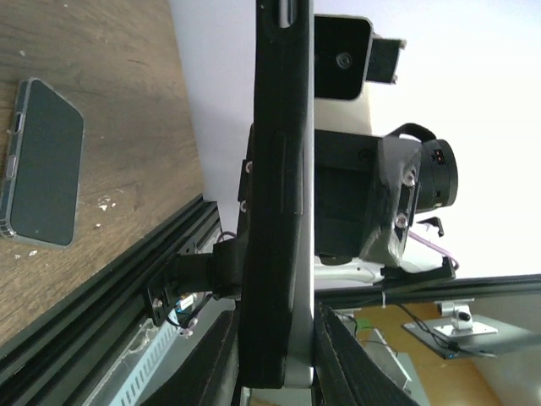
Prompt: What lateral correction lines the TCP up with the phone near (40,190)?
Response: 20.5 cm to the left

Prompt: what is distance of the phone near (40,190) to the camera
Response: approx. 28.7 cm

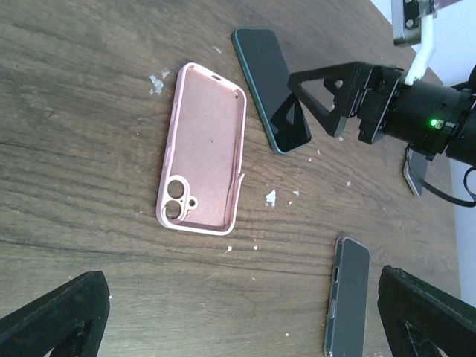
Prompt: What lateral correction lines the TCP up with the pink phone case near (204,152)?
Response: 3.5 cm to the left

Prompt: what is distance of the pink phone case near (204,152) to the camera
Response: approx. 27.1 cm

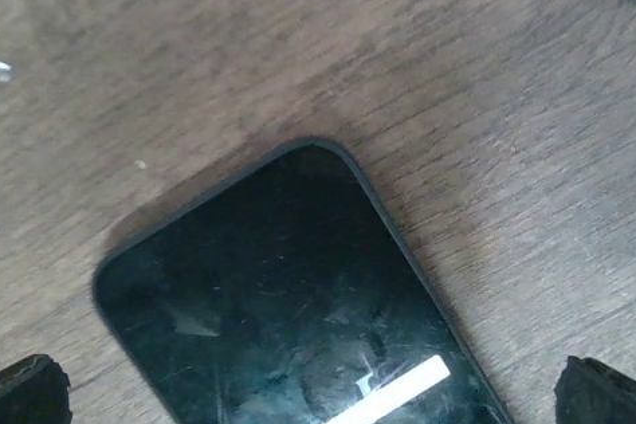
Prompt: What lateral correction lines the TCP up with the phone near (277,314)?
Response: 0.8 cm to the left

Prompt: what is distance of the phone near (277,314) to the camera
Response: approx. 12.2 cm

